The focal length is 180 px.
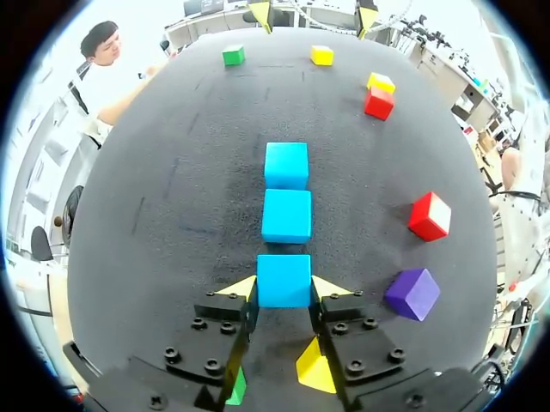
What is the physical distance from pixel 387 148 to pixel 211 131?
0.19 meters

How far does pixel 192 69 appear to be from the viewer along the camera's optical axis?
0.785ft

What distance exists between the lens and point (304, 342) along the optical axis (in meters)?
0.11

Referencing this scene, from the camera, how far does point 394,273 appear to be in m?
0.12

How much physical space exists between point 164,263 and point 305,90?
25.3 centimetres

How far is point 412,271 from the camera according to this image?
11.1cm

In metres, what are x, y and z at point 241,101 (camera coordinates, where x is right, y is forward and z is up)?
(-0.052, 0.191, 0.134)

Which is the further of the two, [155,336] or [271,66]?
[271,66]

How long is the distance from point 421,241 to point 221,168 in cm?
20.2

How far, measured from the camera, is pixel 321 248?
13.4cm

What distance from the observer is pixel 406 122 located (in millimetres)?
188

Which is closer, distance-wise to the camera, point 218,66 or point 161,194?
point 161,194

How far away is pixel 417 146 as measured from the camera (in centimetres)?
17.3

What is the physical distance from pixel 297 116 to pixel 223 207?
0.412 feet

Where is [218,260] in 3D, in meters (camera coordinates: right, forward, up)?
(-0.050, 0.130, -0.039)

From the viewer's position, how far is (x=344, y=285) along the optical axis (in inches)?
4.87

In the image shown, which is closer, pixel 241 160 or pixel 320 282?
pixel 320 282
